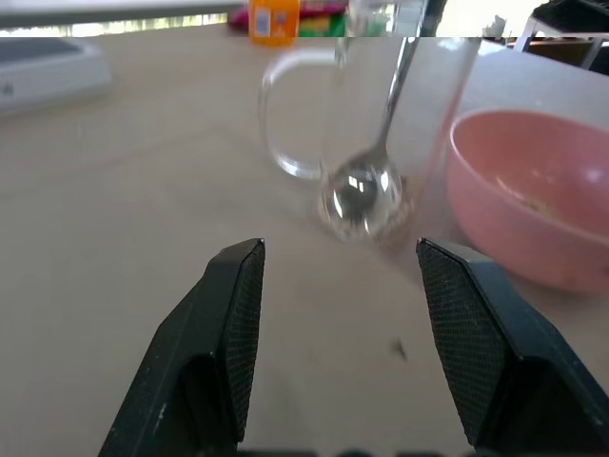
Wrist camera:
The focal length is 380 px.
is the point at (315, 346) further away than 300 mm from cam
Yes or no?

No.

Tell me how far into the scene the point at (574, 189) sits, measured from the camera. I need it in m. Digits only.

0.230

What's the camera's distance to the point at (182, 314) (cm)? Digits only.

6.8

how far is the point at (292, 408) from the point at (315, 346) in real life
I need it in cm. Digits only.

3.1

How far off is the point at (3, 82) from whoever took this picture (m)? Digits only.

0.264

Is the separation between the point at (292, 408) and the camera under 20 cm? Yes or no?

Yes.

